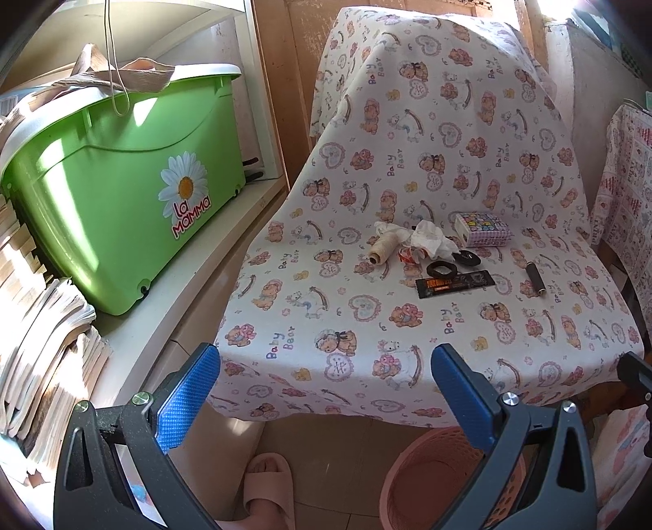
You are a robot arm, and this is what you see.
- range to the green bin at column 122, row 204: 21.3 centimetres
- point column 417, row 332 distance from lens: 21.9 centimetres
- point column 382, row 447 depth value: 46.0 centimetres
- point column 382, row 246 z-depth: 29.1 centimetres
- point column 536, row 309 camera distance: 20.4 centimetres
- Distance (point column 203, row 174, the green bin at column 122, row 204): 16.5 centimetres
